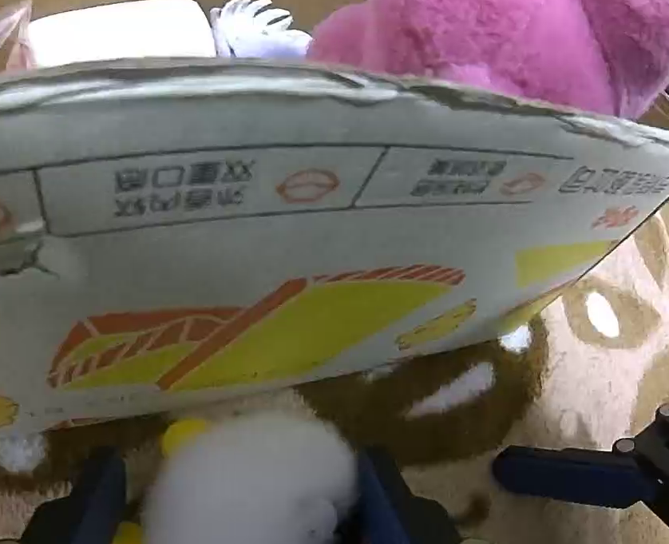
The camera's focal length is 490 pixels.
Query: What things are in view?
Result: Printed cardboard box, pink plush, fluffy white object, patterned rug, dark gripper jaws
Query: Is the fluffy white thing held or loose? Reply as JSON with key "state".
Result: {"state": "held"}
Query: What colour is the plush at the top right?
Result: Pink
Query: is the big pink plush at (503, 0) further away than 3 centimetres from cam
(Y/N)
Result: Y
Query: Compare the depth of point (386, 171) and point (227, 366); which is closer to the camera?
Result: point (386, 171)
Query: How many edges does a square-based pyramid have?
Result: Eight
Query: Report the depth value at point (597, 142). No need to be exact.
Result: approximately 8 centimetres
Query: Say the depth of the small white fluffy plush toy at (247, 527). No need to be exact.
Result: approximately 9 centimetres
